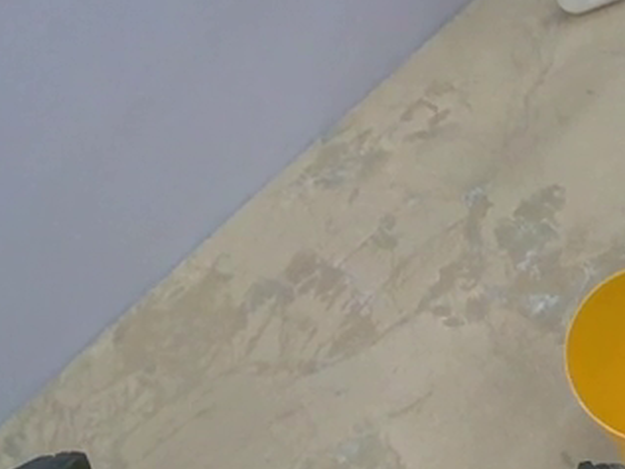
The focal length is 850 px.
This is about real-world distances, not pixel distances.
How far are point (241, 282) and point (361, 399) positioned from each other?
5.77 inches

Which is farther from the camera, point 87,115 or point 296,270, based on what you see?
point 296,270

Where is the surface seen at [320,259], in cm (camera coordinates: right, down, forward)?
(0.7, 2.0, 64.8)

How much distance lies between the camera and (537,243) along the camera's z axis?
57.8 centimetres

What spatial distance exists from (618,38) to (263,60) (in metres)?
0.26

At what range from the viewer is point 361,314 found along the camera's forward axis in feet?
2.00

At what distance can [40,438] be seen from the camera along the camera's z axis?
683 mm

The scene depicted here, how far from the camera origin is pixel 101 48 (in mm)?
564

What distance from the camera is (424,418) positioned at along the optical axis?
554mm

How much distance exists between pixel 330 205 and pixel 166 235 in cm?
13.2

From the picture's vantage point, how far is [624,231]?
0.56 metres

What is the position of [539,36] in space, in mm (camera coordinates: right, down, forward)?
(175, -151, 656)

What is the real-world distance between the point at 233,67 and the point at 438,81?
0.16 meters

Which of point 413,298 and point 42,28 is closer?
point 42,28

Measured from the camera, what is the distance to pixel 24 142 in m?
0.57

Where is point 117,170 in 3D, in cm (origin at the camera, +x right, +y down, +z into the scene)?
(-13.8, -4.4, 62.4)

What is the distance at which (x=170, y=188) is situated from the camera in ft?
2.16

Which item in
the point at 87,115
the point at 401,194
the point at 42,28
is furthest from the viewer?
the point at 401,194

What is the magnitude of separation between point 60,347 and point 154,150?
18.8 cm

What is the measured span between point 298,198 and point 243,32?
13.7 centimetres

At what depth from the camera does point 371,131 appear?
68.3 cm

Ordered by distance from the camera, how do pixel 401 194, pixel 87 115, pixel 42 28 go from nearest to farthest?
pixel 42 28 < pixel 87 115 < pixel 401 194
